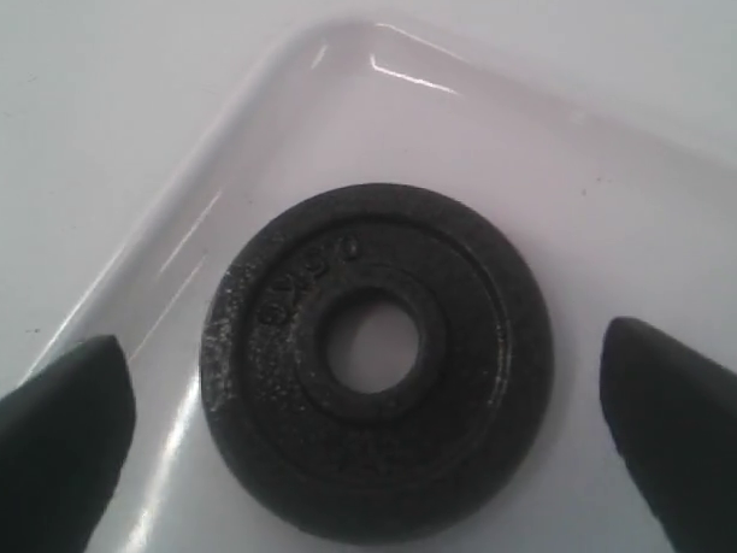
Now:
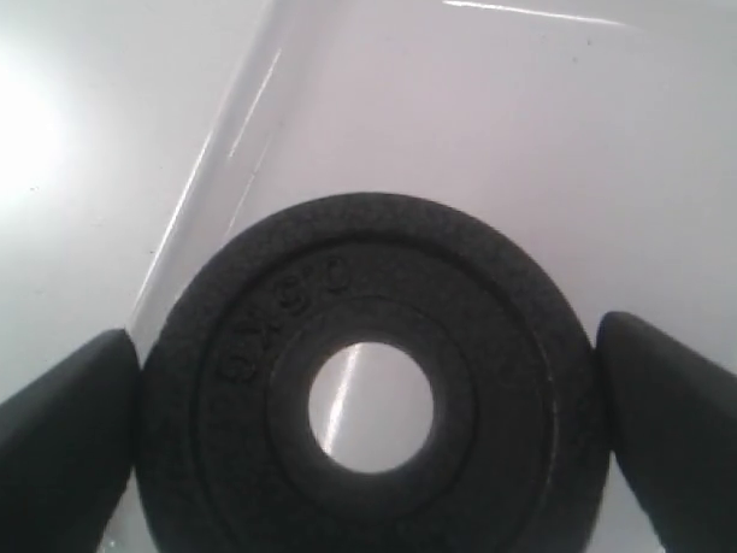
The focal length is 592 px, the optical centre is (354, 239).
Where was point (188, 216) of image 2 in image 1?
[113, 264]
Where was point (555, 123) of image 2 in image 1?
[570, 229]
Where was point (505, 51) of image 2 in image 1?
[517, 147]
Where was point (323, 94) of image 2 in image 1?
[309, 152]
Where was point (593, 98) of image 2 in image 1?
[608, 210]
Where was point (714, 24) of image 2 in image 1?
[722, 163]
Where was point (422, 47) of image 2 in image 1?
[427, 125]
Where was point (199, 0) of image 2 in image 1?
[158, 20]
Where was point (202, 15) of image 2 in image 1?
[162, 36]
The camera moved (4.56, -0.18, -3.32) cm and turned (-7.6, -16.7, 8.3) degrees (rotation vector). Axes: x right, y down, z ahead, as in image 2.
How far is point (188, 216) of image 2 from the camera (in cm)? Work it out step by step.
Same point in image 1: (113, 264)
Lens distortion: small
With the camera's turn undone = (113, 264) rotated by (7.6, 16.7, -8.3) degrees = (297, 206)
Shift in x = 297 - 188 = 109 px
Pixels from centre = 297 - 354 = -57 px
Depth = (focal length · move right - pixels from centre · move ahead) / shift = (592 · 4.56 - (-57) · (-3.32)) / 109 = (2699.52 - 189.24) / 109 = 2510.28 / 109 = 23.0 cm
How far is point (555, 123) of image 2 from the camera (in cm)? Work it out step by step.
Same point in image 1: (570, 229)
Lens distortion: small
With the camera's turn undone = (570, 229) rotated by (7.6, 16.7, -8.3) degrees = (790, 89)
Shift in x = 790 - 555 = 235 px
Pixels from centre = 790 - 354 = 436 px
Depth = (focal length · move right - pixels from centre · move ahead) / shift = (592 · 4.56 - 436 · (-3.32)) / 235 = (2699.52 - (-1447.52)) / 235 = 4147.04 / 235 = 17.6 cm
